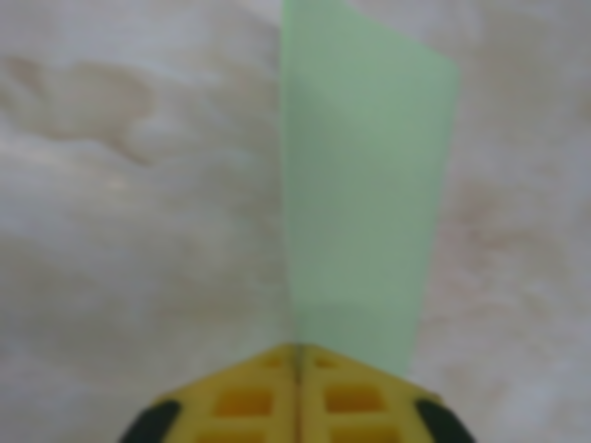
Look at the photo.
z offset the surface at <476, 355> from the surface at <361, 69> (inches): 1.3
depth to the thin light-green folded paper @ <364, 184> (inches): 5.5
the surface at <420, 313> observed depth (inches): 6.0
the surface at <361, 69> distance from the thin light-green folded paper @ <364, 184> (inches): 1.7
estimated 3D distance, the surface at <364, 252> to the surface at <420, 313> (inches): 1.5
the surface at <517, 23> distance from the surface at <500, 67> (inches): 0.8
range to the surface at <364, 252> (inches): 5.6
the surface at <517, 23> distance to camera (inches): 6.0
